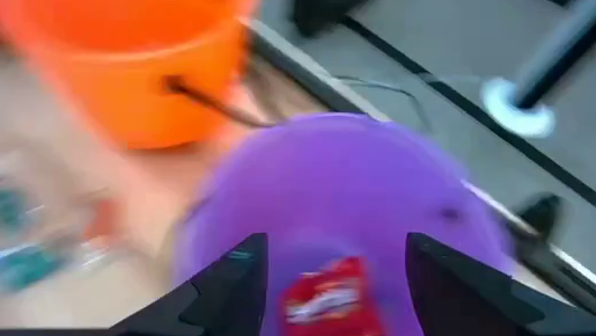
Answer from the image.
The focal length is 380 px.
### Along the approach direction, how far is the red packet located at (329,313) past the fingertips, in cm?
13.8 centimetres

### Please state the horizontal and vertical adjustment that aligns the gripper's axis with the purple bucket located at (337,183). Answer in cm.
0.9 centimetres to the right, 4.0 centimetres down

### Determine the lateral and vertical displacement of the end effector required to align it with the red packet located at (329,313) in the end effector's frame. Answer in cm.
0.3 centimetres to the right, 13.3 centimetres down

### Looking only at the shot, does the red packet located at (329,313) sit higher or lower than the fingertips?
Lower

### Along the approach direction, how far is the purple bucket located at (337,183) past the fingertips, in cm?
16.9 centimetres

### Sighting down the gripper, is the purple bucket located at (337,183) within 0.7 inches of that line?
No

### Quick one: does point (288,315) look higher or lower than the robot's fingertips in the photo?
Lower

